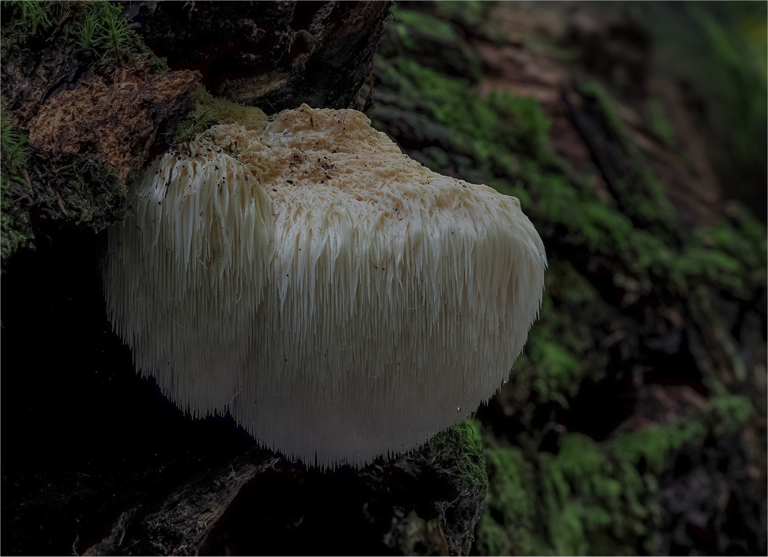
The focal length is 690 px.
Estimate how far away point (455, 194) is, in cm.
31.0
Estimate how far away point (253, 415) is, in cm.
35.2
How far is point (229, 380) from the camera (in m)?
0.33
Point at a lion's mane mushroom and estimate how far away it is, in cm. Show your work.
Position in the image: (322, 287)
Endpoints: (111, 246), (531, 320)
Apparent size = √((531 − 111)² + (320 − 246)²) = 426 px
Physical size ≈ 19.5 cm
Depth = focal length × physical size / apparent size = 690 × 19.5 / 426 = 31.6 cm
